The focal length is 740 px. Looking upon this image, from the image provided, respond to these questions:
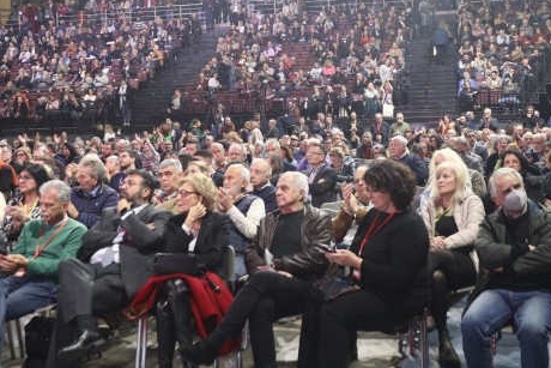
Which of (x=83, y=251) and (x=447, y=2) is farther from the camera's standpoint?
(x=447, y=2)

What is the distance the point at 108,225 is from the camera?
16.6ft

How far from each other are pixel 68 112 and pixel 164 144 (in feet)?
13.9

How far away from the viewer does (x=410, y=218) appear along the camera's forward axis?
3849mm

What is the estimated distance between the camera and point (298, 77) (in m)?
17.5

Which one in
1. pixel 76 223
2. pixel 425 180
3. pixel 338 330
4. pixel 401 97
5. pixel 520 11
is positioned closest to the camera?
pixel 338 330

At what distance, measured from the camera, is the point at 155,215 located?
15.3 feet

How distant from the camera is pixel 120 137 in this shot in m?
16.9

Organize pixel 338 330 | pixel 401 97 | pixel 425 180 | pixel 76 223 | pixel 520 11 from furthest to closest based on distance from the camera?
pixel 520 11 > pixel 401 97 > pixel 425 180 > pixel 76 223 > pixel 338 330

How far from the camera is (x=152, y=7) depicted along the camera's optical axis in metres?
24.4

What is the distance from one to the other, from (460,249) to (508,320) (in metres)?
0.76

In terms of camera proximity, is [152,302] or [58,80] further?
[58,80]

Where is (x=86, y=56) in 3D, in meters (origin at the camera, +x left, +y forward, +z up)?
(5.21, 20.61, 3.55)

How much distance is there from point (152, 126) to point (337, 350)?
14081mm

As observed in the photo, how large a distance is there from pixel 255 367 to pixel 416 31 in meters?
16.7

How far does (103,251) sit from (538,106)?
12695 mm

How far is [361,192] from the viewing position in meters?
5.17

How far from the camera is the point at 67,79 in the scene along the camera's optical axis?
19833mm

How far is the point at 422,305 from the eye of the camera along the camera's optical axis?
3.89 metres

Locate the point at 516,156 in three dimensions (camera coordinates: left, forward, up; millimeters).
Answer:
(-1892, 5642, 217)

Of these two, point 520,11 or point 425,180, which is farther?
point 520,11

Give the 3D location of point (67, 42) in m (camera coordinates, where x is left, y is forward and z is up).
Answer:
(6.21, 22.29, 4.27)

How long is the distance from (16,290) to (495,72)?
43.6ft
